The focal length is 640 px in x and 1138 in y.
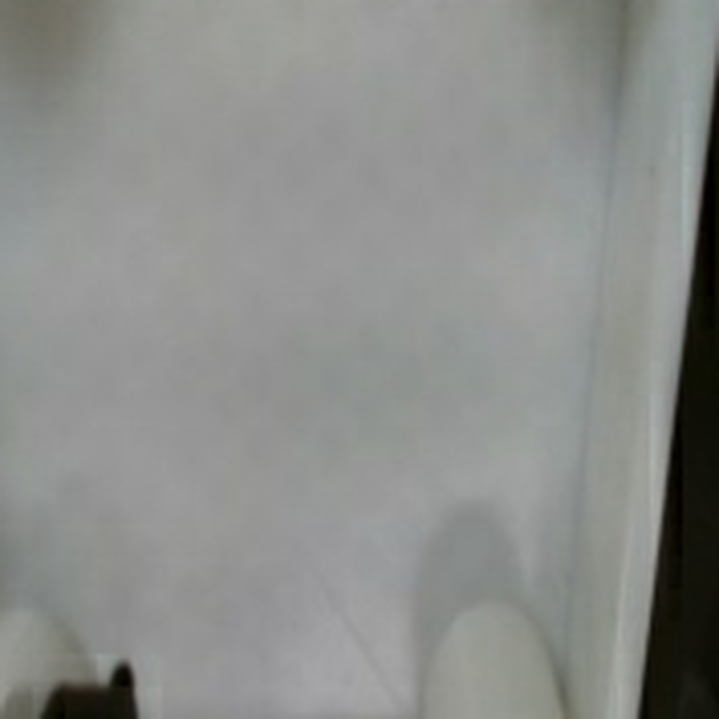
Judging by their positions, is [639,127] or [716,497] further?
[716,497]

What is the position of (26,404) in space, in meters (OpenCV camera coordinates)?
(-0.078, 0.006, 0.151)

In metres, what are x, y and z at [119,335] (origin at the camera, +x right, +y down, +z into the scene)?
(-0.055, -0.003, 0.149)

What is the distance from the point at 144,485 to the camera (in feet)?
0.508

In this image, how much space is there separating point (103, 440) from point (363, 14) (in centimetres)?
8.2

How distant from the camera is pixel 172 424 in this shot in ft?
0.500

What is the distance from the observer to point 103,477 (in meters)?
0.154

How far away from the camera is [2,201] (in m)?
0.143

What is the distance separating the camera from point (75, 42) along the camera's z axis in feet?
0.453

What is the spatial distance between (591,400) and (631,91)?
0.040 m

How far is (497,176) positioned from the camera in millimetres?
143

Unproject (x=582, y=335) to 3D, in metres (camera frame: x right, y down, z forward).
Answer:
(0.052, -0.003, 0.150)

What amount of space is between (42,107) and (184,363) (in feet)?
0.140

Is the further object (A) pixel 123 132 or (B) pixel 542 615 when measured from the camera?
(B) pixel 542 615

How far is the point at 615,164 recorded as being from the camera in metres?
0.143

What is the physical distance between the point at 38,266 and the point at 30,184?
0.010 metres

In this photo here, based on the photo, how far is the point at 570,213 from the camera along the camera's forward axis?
145 mm

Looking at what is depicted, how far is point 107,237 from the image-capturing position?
14.5 cm
